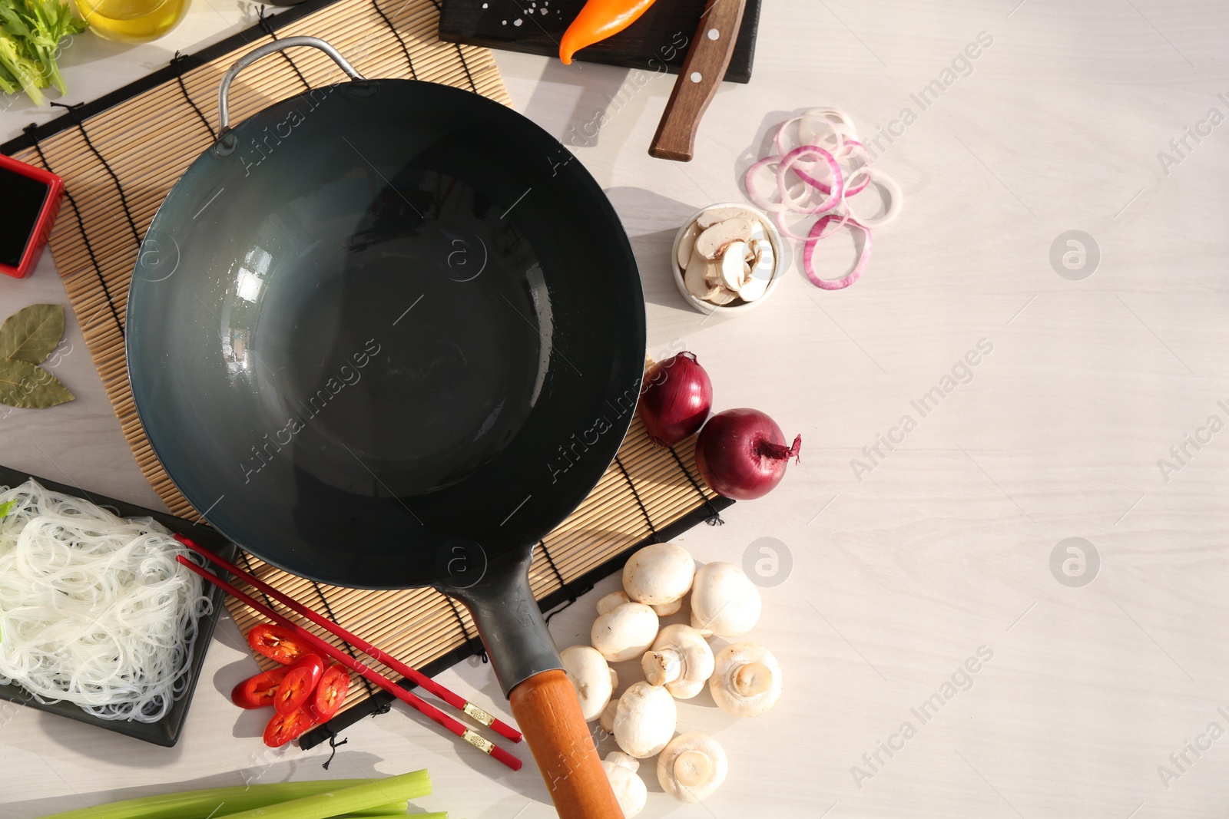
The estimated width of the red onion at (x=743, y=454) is 5 cm.
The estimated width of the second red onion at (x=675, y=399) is 4 cm.
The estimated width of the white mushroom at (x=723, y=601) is 5 cm.
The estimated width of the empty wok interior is 29 cm.
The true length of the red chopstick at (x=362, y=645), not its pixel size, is 24 cm.
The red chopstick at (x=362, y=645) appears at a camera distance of 56 cm.
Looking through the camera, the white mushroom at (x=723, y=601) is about 58 cm away.
